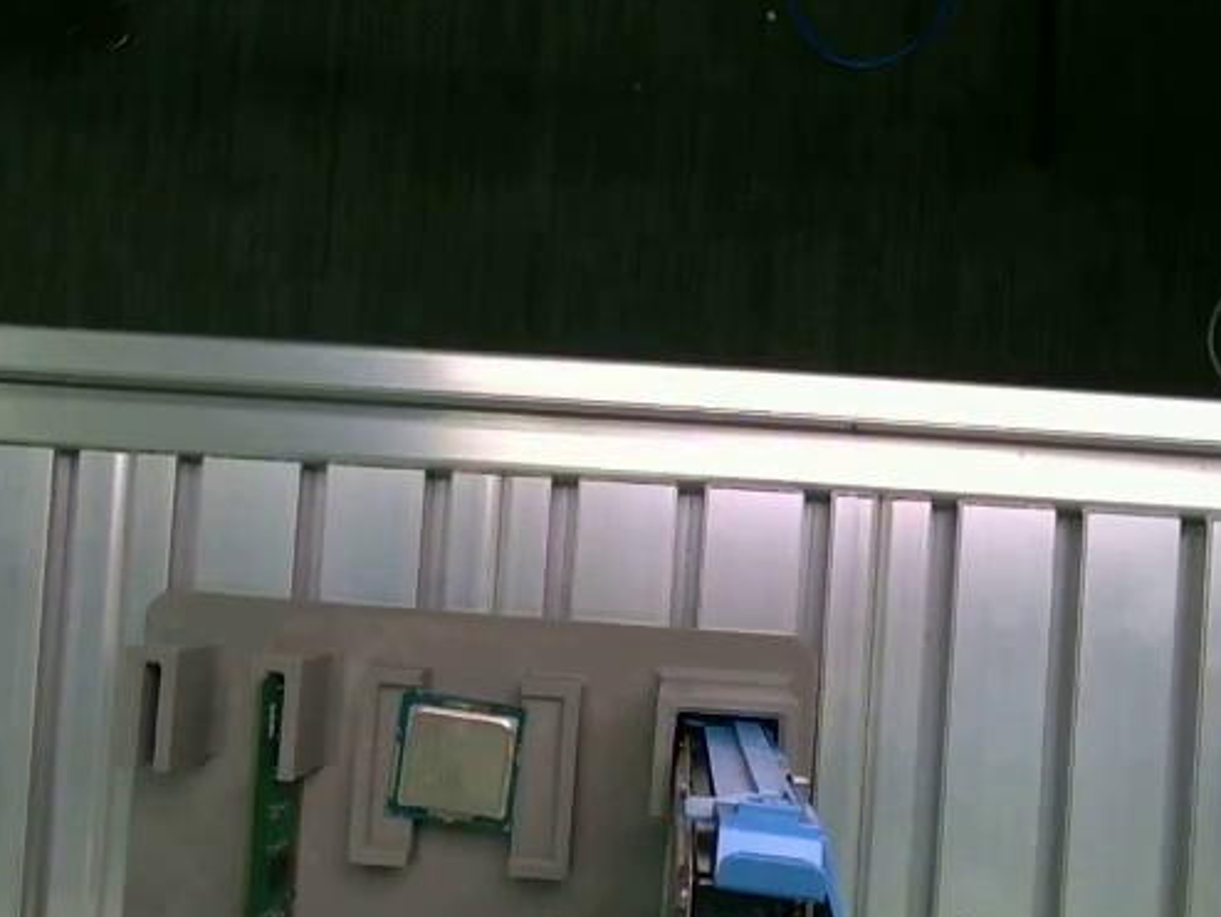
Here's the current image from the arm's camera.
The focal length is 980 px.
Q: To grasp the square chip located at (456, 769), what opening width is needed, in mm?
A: 35 mm
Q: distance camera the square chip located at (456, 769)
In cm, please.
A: 28.1 cm
